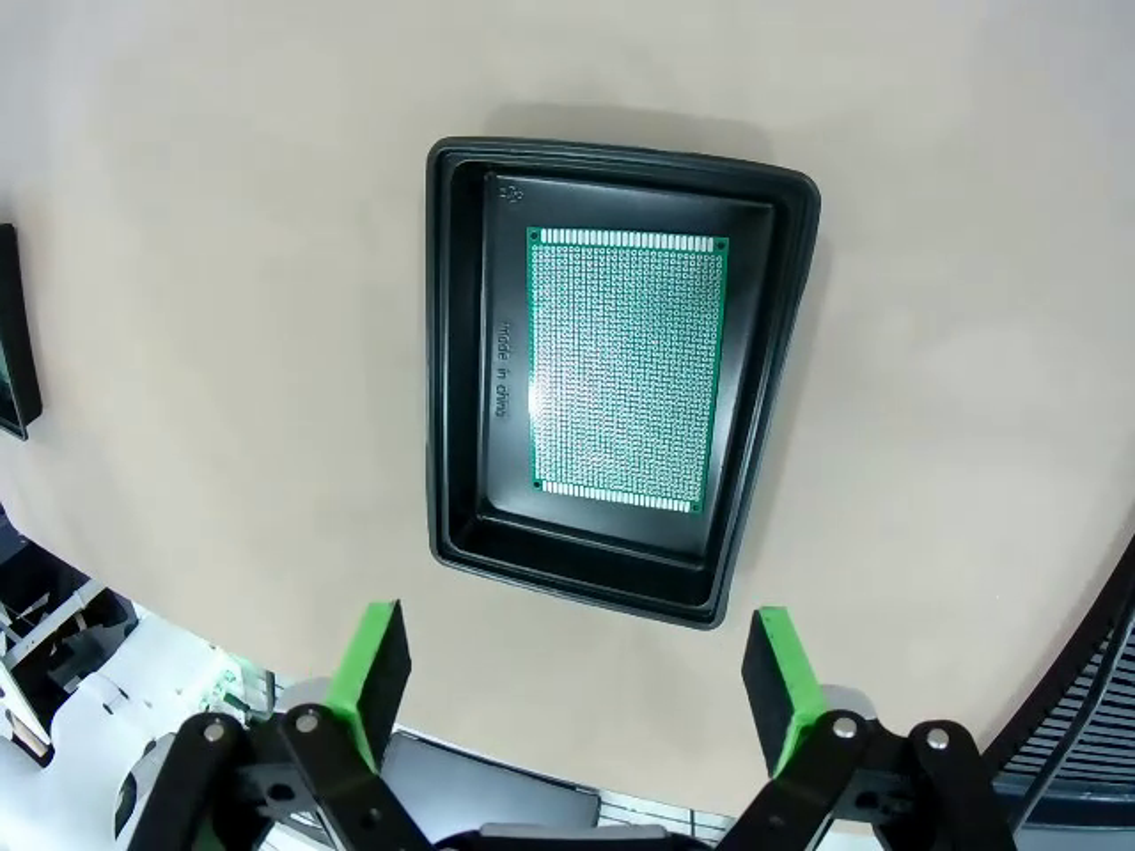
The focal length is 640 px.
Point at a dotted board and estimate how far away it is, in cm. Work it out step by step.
Pixel: (625, 302)
Edges: (531, 363), (717, 375)
Span in the image = sqrt((717 - 531)^2 + (375 - 363)^2) = 186 px
Actual span: about 7.8 cm
Depth = focal length * actual span / span in the image = 640 * 7.8 / 186 = 26.8 cm
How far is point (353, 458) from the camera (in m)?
0.32
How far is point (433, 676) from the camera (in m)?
0.38
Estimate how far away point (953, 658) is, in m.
0.28
